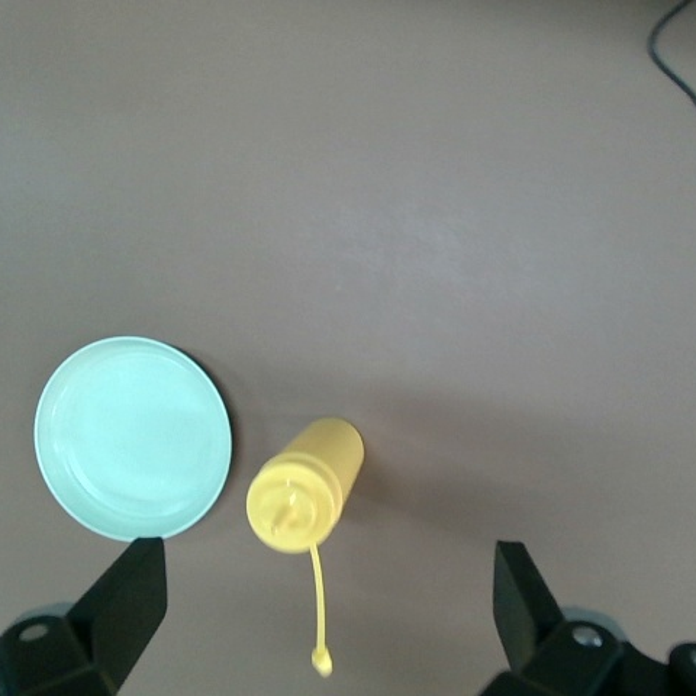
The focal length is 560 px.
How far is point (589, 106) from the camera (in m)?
0.499
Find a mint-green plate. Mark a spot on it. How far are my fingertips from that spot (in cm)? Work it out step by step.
Where the fingertips would meet: at (335, 554), depth ≈ 16.4 cm
Mint-green plate: at (131, 428), depth ≈ 55.1 cm
Ahead = object depth - fingertip depth = 55.1 - 16.4 = 38.7 cm
Right of the fingertips ≈ -22.7 cm
Down from the fingertips ≈ 1.7 cm
Total distance = sqrt(ahead^2 + right^2 + down^2) = sqrt(38.7^2 + (-22.7)^2 + 1.7^2) = 44.9 cm
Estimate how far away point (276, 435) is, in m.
0.544
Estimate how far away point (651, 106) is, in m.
0.493
